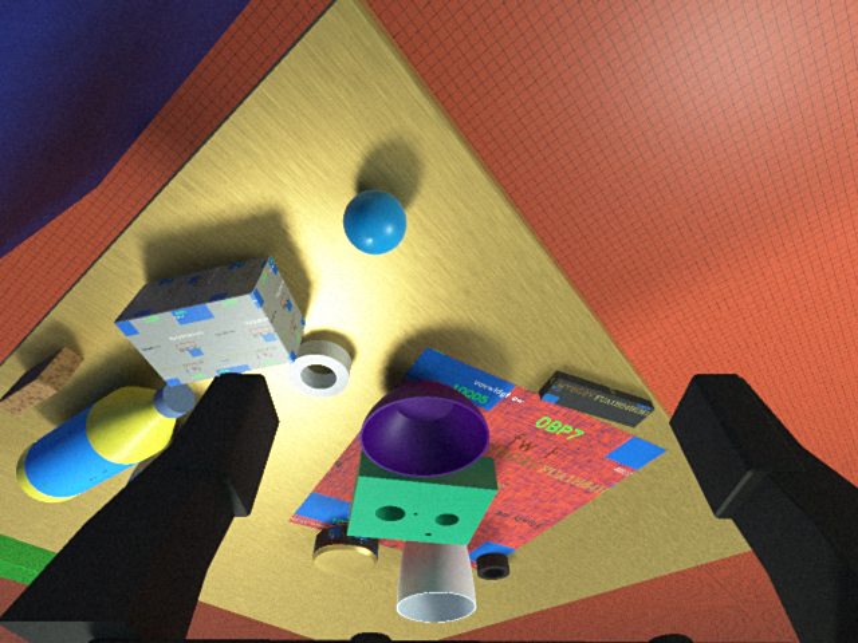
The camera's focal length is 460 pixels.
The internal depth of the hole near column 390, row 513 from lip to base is 1.5 centimetres.
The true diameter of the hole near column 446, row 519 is 2.8 centimetres.
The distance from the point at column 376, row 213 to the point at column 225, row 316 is 13.1 centimetres.
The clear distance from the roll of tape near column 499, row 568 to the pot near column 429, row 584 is 2.6 centimetres.
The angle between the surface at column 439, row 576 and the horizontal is 88°.
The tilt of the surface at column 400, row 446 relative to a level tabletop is 57°.
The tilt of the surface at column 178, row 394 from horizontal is 90°.
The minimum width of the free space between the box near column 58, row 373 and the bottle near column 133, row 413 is 3.0 centimetres.
